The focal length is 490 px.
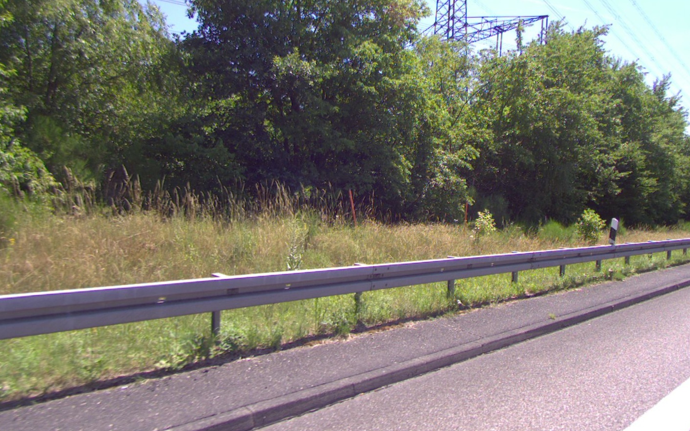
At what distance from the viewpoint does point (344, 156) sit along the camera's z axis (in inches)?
787

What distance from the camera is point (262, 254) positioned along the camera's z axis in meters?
8.98

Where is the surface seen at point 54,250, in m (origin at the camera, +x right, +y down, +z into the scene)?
(-4.36, 0.50, 7.16)

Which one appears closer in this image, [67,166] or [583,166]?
[67,166]

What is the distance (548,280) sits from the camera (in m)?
9.48

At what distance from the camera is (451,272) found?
22.5 feet

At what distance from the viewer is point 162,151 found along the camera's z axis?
567 inches

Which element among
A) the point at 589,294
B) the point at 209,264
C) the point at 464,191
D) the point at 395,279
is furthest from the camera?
the point at 464,191

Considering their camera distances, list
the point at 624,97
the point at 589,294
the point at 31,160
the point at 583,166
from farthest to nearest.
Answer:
the point at 624,97 → the point at 583,166 → the point at 31,160 → the point at 589,294

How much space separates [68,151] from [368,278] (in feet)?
29.0

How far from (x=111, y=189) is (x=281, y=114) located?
573 cm

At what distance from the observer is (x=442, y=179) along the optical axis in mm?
17748

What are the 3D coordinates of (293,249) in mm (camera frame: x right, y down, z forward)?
(-1018, 638, 9516)

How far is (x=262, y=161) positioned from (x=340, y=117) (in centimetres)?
389

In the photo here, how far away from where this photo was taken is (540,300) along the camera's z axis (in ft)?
25.7

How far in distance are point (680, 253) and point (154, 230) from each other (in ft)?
53.1

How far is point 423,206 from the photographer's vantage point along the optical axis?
18576 millimetres

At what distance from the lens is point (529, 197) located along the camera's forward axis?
88.0ft

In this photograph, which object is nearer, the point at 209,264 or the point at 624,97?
the point at 209,264

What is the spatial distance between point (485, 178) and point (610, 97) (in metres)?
9.44

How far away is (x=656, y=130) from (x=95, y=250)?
3579 cm

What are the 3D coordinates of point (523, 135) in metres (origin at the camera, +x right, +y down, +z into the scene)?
(9.02, -3.88, 24.92)
